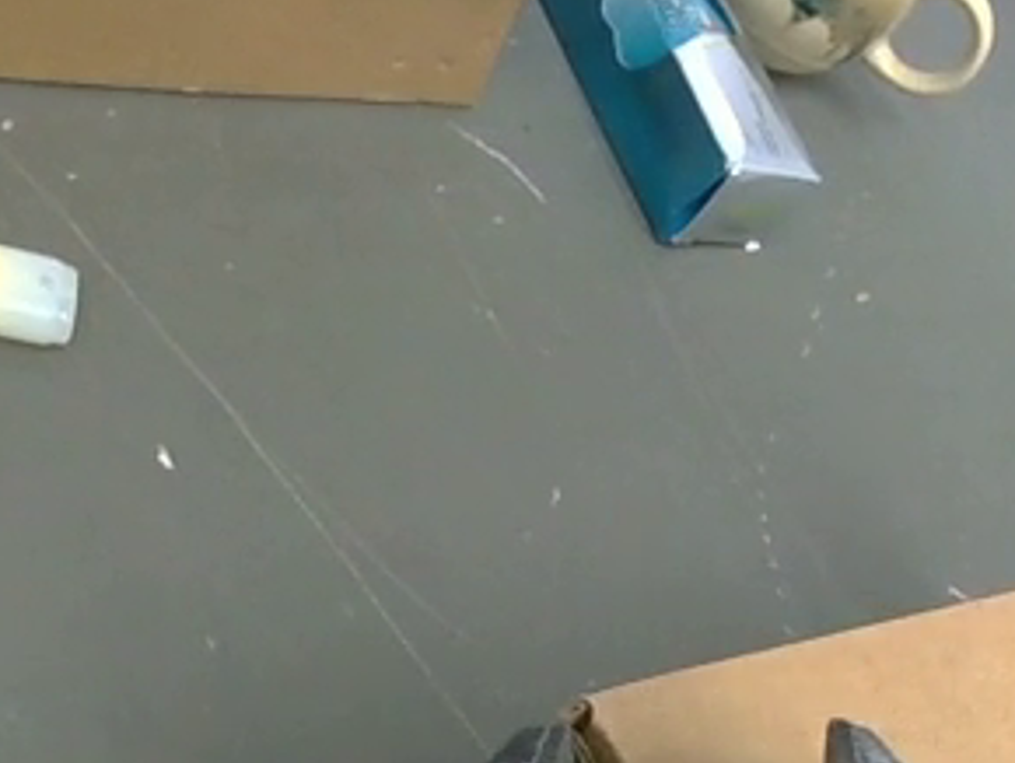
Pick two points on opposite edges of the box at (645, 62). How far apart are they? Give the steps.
Physical size: about 5.9 cm
Opposite edges: (586, 94), (729, 19)
Size in pixels = sqrt((729 - 586)^2 + (94 - 19)^2) = 161 px
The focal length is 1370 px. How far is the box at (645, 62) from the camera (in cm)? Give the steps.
Depth = focal length * physical size / size in pixels = 1370 * 5.9 / 161 = 50.2 cm
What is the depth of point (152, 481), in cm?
33.9
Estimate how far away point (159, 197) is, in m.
0.381
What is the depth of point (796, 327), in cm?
51.3
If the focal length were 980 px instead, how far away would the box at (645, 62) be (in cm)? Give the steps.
Depth = focal length * physical size / size in pixels = 980 * 5.9 / 161 = 35.9 cm
